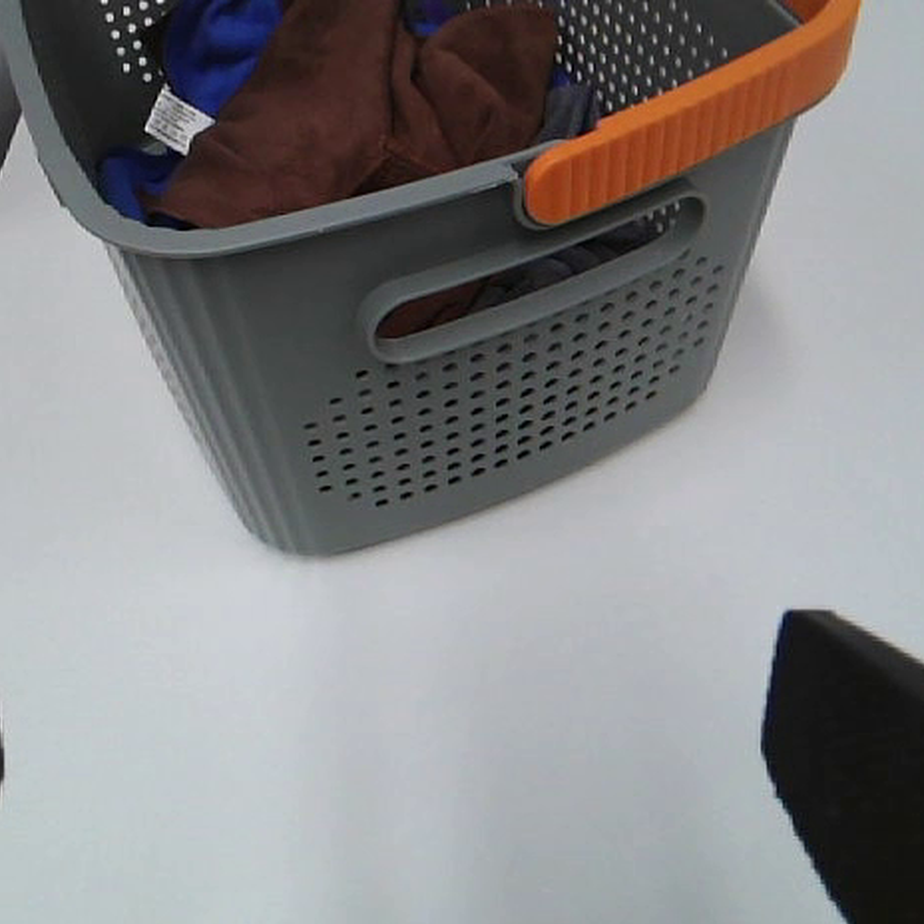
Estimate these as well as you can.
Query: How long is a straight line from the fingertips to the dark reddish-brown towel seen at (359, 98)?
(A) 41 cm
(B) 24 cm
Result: A
